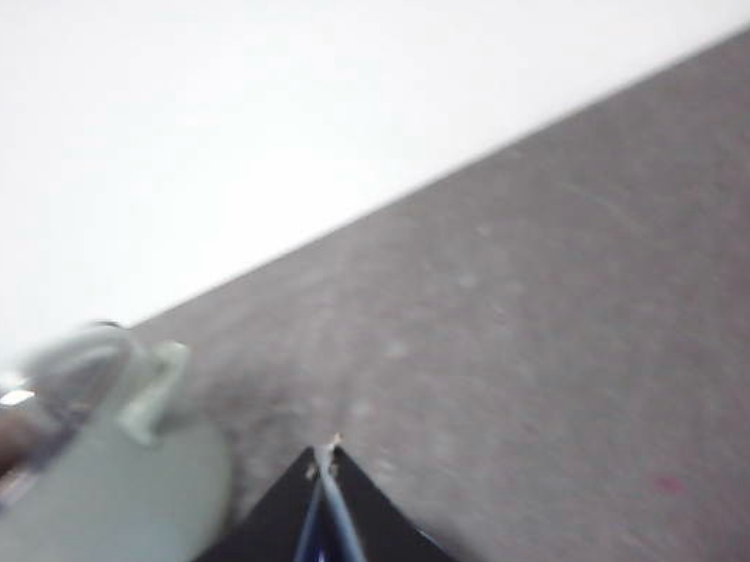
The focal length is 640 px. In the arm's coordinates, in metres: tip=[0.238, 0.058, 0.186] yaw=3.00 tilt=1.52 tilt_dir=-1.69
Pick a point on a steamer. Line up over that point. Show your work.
Steamer: at (71, 471)
Where the gripper would land: below the image
Error right in the image ≈ -0.175 m
Error up in the image ≈ 0.171 m
Image right, in the arm's axes = (cos(yaw), sin(yaw)) = (cos(3.00), sin(3.00)) = (-0.990, 0.141)
Image up, in the arm's axes = (-sin(yaw), cos(yaw)) = (-0.141, -0.990)
Move = error right · image right + error up · image up = -0.175 · (-0.990, 0.141) + 0.171 · (-0.141, -0.990) = (0.149, -0.194) m
New position = tip + move = (0.238, 0.058) + (0.149, -0.194) = (0.387, -0.136) m
Length of the move = √(0.149² + (-0.194)²) = 0.245 m
Lined up to begin with (within 0.02 m)? 0.245 ≥ 0.02, so no
